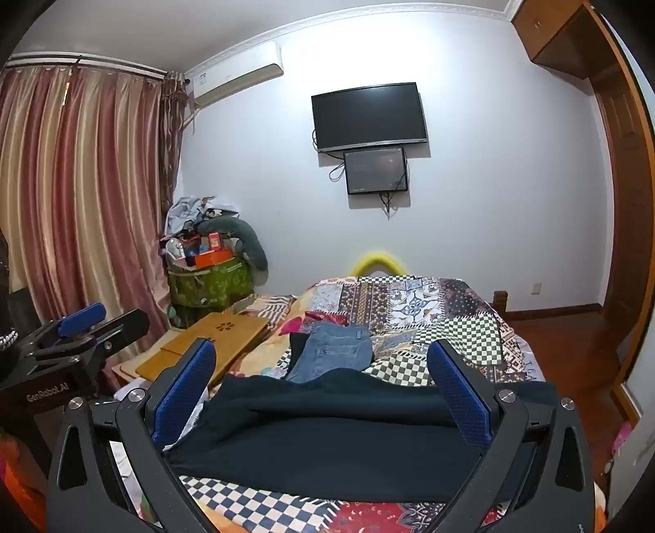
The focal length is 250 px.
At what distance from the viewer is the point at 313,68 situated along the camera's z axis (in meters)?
1.419

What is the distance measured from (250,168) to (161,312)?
127.6cm

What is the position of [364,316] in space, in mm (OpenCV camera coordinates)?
(157, 156, 883)

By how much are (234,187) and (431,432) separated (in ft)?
6.641

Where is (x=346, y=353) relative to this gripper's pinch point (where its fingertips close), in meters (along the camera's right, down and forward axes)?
(0.070, 0.186, 0.543)

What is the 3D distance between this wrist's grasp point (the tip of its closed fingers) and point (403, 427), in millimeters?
331

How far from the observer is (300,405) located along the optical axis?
1.330 ft

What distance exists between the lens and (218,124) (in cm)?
177.0

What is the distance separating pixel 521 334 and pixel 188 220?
267.5 cm

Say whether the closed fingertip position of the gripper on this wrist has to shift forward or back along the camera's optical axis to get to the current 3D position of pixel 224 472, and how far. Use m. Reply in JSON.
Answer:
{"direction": "forward", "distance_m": 0.146}

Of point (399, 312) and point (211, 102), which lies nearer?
point (399, 312)

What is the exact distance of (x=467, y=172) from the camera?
53.09 inches

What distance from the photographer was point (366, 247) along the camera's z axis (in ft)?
5.623

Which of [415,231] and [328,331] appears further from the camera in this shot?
[415,231]

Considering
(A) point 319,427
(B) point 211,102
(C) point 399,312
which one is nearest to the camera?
(A) point 319,427

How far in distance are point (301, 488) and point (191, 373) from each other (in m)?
0.291

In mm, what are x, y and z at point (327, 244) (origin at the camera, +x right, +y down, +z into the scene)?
(49, -195, 1790)

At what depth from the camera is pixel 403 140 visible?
1360 mm

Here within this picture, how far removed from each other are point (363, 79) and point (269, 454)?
76.81 inches

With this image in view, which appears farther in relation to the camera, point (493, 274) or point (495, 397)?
point (493, 274)

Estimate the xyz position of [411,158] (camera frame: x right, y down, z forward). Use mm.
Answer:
(585, -728, 1443)

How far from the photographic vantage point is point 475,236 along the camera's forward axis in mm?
1453

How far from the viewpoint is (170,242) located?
5.823ft

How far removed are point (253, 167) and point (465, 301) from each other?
1.706m

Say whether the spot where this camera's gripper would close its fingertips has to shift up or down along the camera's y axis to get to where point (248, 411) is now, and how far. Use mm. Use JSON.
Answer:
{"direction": "down", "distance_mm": 231}

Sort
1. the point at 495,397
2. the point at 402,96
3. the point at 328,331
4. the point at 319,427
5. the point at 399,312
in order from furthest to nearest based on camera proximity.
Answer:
the point at 402,96
the point at 399,312
the point at 328,331
the point at 319,427
the point at 495,397

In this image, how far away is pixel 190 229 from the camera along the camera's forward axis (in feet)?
6.062
